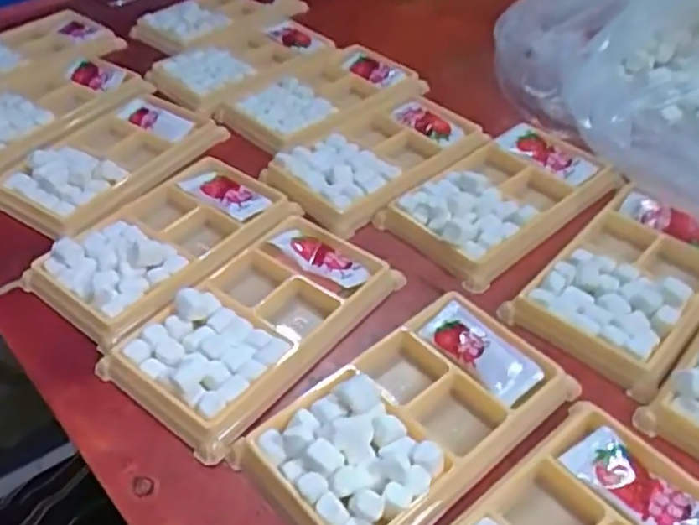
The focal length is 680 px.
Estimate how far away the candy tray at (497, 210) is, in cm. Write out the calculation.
Opposite edges: (373, 224), (621, 179)
Physical size ≈ 14.8 cm
Apparent size = √((621 − 373)² + (224 − 179)²) = 252 px
Depth = focal length × physical size ÷ apparent size = 680 × 14.8 ÷ 252 = 39.9 cm
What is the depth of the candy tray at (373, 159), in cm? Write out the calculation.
Opposite edges: (260, 179), (488, 137)
Physical size ≈ 14.7 cm
Apparent size = √((488 − 260)² + (179 − 137)²) = 232 px
Depth = focal length × physical size ÷ apparent size = 680 × 14.7 ÷ 232 = 43.1 cm
